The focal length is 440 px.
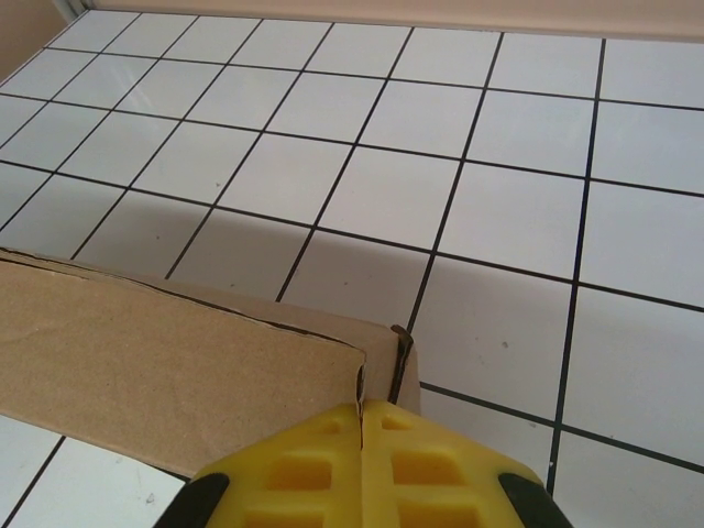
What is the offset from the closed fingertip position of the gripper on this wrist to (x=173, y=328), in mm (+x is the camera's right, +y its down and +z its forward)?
(-60, -15, 49)

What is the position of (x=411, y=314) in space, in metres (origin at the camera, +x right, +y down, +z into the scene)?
(0.042, 0.032, 0.303)

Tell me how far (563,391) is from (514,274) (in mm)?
85

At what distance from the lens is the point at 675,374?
257 millimetres

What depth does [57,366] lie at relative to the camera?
15.0 centimetres

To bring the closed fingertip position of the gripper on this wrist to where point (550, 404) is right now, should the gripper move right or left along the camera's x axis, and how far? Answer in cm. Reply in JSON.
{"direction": "right", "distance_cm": 11.7}

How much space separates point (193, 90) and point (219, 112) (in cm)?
6.0

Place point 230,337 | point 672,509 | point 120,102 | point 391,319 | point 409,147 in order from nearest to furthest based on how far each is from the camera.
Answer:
point 230,337
point 672,509
point 391,319
point 409,147
point 120,102

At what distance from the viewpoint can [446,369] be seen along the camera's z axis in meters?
0.278

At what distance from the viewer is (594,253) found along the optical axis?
308 mm

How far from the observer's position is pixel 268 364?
0.423ft

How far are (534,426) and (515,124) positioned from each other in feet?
0.860

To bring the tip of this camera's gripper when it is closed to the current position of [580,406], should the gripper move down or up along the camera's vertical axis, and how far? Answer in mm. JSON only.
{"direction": "down", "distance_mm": 47}

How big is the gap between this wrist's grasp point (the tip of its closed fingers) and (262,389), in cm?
4.5

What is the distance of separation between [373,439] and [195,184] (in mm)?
380

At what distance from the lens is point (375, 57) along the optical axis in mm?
473

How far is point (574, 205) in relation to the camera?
0.333 meters

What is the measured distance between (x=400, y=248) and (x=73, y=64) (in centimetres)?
52.7

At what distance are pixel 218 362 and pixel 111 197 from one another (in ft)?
1.147

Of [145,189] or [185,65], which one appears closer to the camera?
[145,189]

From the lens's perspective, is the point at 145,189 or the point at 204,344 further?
the point at 145,189

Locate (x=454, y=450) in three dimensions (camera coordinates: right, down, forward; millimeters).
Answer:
(17, 29, 70)

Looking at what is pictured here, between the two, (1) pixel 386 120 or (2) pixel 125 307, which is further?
(1) pixel 386 120

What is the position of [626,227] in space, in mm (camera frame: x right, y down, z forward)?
(201, -30, 315)

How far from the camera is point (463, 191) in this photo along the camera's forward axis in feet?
1.164

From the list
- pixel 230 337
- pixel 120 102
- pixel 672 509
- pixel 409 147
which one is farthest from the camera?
pixel 120 102

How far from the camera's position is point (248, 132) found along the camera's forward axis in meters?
0.435
